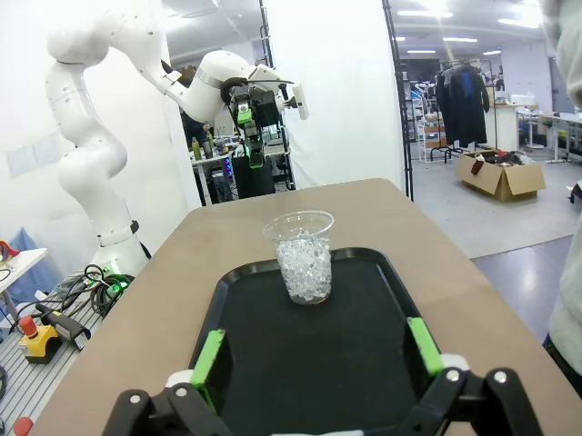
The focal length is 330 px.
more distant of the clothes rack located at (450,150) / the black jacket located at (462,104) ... the clothes rack
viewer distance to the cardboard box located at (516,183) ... 2627 mm
